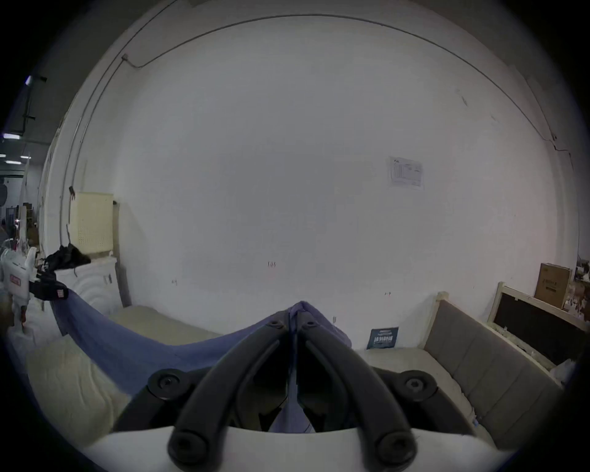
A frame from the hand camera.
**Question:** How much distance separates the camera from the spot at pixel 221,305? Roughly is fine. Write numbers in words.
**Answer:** Eighty-six centimetres.

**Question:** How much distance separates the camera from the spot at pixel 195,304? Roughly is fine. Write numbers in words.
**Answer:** Eighty-seven centimetres.

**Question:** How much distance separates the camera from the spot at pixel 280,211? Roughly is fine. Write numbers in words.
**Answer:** Eighty-three centimetres.

